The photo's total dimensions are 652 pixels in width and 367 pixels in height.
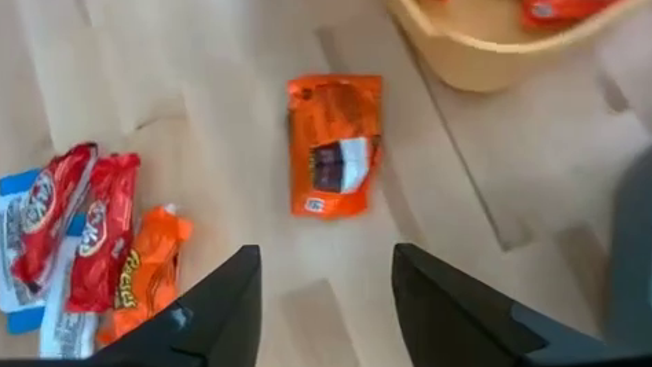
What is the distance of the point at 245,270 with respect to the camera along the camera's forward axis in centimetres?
8.8

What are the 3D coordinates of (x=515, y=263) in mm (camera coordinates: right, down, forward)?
(93, 40, 228)

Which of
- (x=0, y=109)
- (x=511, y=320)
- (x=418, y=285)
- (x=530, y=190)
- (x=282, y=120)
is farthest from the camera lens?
(x=0, y=109)

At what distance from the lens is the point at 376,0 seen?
10.30 inches

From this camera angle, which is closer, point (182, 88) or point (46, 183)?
point (46, 183)

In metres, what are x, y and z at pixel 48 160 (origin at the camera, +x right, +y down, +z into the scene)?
(-0.173, -0.015, 0.268)

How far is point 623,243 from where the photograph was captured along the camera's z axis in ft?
0.65

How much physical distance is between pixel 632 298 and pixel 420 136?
0.12m

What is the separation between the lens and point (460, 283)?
0.276 ft

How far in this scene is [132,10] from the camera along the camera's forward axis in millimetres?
281

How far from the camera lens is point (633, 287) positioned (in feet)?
0.60

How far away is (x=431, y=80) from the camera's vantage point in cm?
24.9

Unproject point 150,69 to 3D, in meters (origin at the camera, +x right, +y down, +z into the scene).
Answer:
(-0.109, -0.071, 0.271)

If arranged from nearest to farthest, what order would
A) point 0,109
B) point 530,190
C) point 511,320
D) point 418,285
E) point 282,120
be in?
point 511,320 < point 418,285 < point 530,190 < point 282,120 < point 0,109

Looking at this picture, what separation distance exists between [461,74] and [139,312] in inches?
7.81

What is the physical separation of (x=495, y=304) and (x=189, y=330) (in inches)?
1.94

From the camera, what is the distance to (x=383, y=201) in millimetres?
241

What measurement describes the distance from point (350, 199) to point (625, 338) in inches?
5.10

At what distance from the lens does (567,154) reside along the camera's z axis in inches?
9.22

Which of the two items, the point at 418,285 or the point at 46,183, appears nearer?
the point at 418,285

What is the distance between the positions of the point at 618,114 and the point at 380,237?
13.4 centimetres

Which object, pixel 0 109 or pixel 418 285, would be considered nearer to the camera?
pixel 418 285

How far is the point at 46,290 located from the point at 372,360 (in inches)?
7.10
